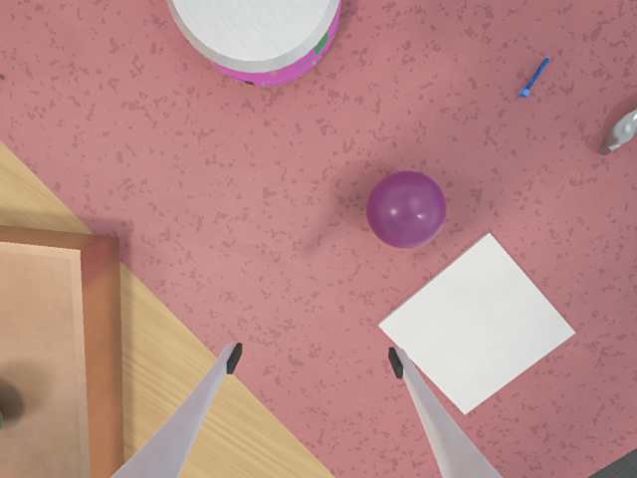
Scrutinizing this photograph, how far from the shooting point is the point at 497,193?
0.201 meters

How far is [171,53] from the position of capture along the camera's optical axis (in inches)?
7.47

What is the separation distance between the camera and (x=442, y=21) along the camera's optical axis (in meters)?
0.183

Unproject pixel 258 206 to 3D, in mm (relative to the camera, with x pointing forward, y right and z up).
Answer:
(206, -38, 20)

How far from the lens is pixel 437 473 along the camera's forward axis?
0.243 meters

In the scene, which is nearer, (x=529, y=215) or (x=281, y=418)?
(x=529, y=215)

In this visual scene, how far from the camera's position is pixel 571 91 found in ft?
0.619

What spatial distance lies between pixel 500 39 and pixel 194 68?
0.173 m

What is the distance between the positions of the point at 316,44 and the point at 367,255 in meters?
0.121

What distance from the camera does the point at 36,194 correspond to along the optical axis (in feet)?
0.684

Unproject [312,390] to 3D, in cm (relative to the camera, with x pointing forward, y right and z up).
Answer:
(23.2, -0.5, -10.6)

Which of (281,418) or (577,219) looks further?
(281,418)

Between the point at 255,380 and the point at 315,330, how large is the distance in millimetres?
57

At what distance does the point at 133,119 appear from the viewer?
198 millimetres

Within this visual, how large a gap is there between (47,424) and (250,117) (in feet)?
0.858

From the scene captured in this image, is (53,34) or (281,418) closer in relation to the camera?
(53,34)

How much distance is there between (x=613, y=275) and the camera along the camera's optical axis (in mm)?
210
